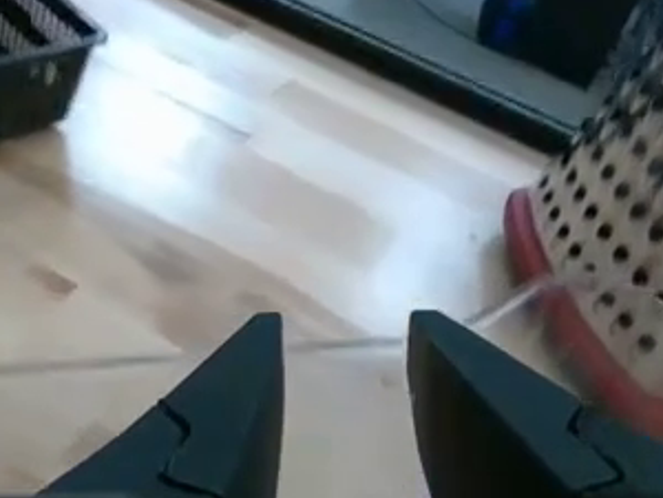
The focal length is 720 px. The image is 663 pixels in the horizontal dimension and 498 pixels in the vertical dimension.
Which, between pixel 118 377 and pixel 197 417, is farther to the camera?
pixel 118 377

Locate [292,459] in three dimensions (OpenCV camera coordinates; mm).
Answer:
(-14, 75, 259)

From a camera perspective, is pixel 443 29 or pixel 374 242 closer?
pixel 374 242

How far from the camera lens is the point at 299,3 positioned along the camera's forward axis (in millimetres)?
498

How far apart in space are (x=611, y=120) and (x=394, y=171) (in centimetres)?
12.8

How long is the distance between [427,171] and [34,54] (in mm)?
220

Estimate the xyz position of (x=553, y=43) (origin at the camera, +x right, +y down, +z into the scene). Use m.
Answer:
(0.797, -0.743, 2.623)

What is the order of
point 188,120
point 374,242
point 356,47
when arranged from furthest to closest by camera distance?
point 356,47 > point 188,120 > point 374,242

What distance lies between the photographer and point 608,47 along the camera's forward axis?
2559 millimetres

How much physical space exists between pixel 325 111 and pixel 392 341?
0.578ft

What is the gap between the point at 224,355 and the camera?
0.288 ft

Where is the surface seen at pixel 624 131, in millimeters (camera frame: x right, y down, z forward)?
(121, -49, 304)

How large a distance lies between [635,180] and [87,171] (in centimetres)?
24.1

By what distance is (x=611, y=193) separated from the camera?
1.004 ft

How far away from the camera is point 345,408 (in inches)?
11.09

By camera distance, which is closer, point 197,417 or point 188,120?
point 197,417

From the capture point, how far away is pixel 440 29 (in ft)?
8.972

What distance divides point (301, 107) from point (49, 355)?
228 mm

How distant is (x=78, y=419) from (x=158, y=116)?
7.57 inches

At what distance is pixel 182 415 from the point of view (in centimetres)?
7.2

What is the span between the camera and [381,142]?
42.9cm

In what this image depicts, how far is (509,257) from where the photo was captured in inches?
14.64

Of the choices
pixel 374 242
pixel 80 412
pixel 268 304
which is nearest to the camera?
pixel 80 412
